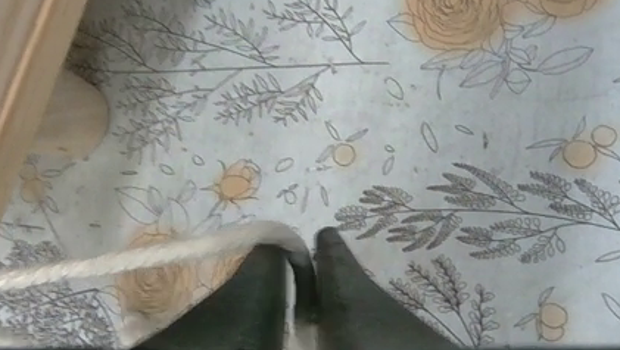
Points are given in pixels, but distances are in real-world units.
The estimated distance from the spot at pixel [454, 275] to the spot at pixel [273, 191] is 8.0 centimeters.
The spot at pixel [454, 275] sits 24.2 centimeters from the camera.
The actual distance between the spot at pixel [87, 62] and the spot at pixel [167, 312] is close to 12.5 centimeters.
The estimated depth of the spot at pixel [87, 62] from the camera is 30.1 centimeters.
